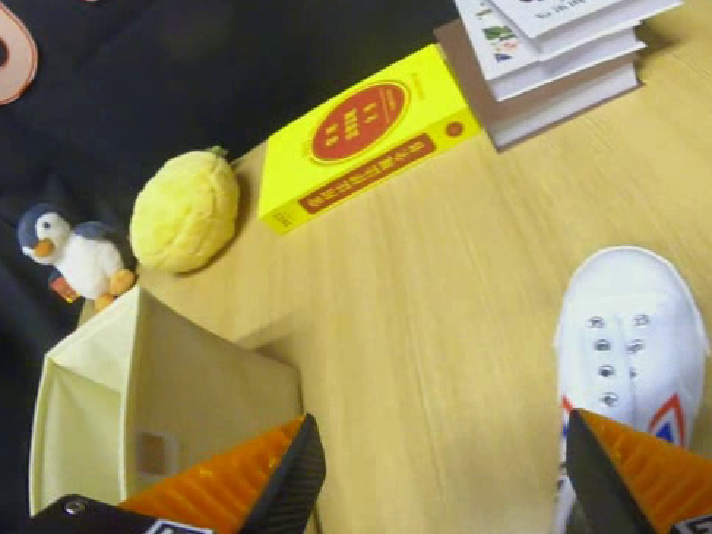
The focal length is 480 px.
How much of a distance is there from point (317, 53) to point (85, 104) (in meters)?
0.464

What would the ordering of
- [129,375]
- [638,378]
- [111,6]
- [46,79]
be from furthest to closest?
[46,79]
[111,6]
[129,375]
[638,378]

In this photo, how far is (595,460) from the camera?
10.8cm

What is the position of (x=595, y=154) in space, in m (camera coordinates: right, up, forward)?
(0.196, 0.105, 0.349)

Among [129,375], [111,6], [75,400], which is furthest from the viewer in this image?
[111,6]

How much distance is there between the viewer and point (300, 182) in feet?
1.673

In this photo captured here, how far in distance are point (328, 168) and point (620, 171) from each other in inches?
11.49

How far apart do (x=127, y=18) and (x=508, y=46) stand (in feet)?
2.004

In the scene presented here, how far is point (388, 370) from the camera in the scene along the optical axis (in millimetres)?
351

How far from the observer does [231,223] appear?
0.594m

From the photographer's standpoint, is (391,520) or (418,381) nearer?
(391,520)

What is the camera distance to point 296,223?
0.529 meters

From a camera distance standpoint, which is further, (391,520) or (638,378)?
(391,520)

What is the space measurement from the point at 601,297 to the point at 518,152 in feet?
0.742

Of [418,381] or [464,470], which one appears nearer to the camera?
[464,470]

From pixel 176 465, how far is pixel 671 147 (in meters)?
0.431

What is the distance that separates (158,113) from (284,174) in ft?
1.346

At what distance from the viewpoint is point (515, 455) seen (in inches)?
10.20

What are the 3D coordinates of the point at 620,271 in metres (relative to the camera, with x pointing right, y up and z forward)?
(0.139, -0.005, 0.226)

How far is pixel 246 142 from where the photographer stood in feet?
2.713

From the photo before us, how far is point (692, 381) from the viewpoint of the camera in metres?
0.178

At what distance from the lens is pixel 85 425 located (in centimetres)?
39.1

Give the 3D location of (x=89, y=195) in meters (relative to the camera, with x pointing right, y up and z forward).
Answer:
(-0.604, 0.165, 0.947)
